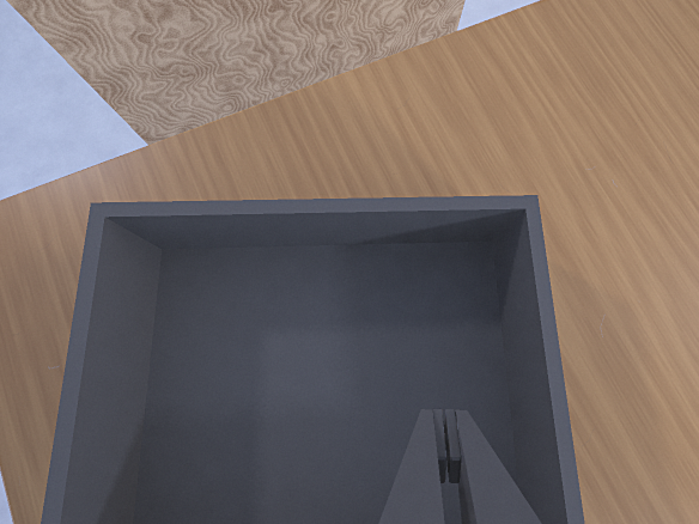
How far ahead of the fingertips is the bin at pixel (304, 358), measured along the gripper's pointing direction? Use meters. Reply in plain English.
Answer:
To be level with the bin at pixel (304, 358), the gripper must still advance 0.101 meters.
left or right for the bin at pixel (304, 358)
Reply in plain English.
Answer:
To reach the bin at pixel (304, 358), the hand has to go left.
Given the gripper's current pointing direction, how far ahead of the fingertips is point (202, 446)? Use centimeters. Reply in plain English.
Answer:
In the pointing direction, the distance still to close between the jaws and point (202, 446) is 7.2 centimeters.
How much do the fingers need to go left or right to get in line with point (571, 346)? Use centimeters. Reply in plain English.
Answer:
To line the gripper up with point (571, 346), it needs to move 8.2 centimeters right.
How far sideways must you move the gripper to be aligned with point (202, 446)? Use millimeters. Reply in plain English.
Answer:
Seen from the wrist camera, point (202, 446) is offset from the fingertips by 106 millimeters left.
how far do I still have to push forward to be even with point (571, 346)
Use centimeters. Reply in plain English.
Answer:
For the fingertips to be even with point (571, 346), the arm must advance 11.8 centimeters.
